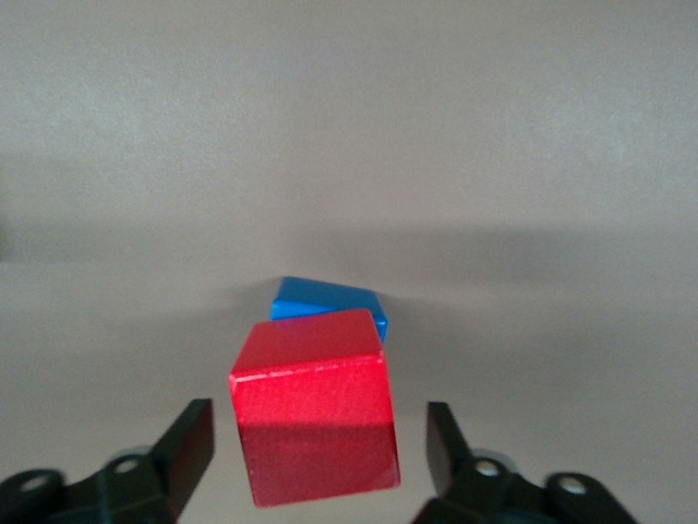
Where in the image can you see the red block?
Answer:
(314, 420)
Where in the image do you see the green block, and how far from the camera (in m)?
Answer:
I don't see the green block anywhere in the frame.
